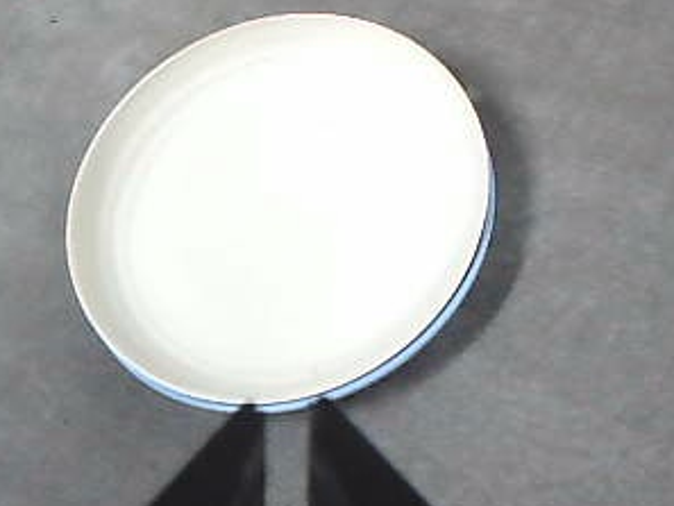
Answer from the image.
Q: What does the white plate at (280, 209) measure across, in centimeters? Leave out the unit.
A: 20.1
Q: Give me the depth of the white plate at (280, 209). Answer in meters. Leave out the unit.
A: 0.490
